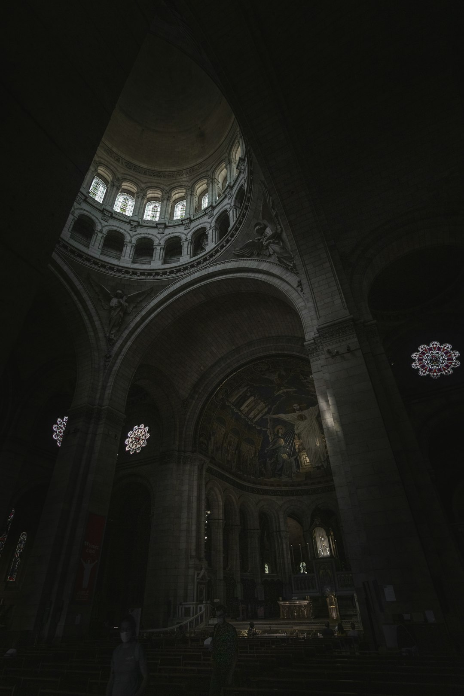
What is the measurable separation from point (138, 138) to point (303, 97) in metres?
15.2

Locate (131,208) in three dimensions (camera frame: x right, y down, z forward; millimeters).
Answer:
(-6207, -8616, 21938)

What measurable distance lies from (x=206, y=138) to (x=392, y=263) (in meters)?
15.9

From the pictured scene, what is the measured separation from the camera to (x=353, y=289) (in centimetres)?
1214

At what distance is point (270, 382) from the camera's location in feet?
74.5

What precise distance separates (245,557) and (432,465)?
12.8 meters

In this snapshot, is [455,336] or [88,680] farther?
[455,336]

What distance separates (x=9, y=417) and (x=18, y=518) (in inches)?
225

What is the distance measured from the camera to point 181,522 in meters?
18.5

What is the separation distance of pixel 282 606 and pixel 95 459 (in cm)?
1321

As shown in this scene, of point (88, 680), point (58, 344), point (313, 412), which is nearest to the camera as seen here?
point (88, 680)

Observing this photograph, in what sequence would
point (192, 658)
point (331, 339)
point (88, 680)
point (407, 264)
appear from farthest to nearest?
point (407, 264), point (331, 339), point (192, 658), point (88, 680)

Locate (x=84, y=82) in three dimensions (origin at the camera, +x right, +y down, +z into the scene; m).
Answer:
(-1.41, -2.55, 3.42)

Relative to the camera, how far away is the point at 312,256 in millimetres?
12758

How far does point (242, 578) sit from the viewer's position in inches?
846

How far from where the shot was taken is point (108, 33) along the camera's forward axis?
3566 millimetres

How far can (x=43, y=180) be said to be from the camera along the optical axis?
118 inches

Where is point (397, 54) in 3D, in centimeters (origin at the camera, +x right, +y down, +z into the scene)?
(484, -859, 1043)

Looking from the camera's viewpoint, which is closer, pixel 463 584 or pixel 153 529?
pixel 463 584

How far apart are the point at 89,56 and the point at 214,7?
10.1 metres

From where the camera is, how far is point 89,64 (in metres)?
3.44

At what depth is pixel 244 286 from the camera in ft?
54.2

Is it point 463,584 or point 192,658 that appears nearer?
point 192,658
